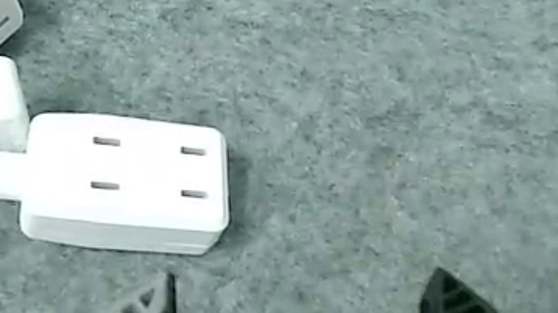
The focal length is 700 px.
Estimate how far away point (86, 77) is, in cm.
21.9
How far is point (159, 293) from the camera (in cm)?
11.8
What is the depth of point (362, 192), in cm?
20.6
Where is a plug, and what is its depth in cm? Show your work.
Pixel: (100, 179)
Endpoints: (106, 249), (115, 117)
Apparent size = sqrt((115 - 106)^2 + (249 - 117)^2) = 132 px
Actual size ≈ 3.5 cm
Distance = focal length * actual size / apparent size = 700 * 3.5 / 132 = 18.6 cm
